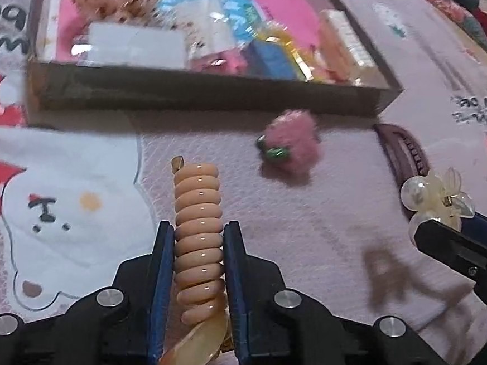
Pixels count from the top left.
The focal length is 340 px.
Width of the pink fluffy clip at [288, 144] greater than 2 centimeters?
A) No
B) Yes
B
From this vantage point, how far off is the pink fluffy clip at [288, 144]?
A) 20 centimeters
B) 28 centimeters
C) 40 centimeters
A
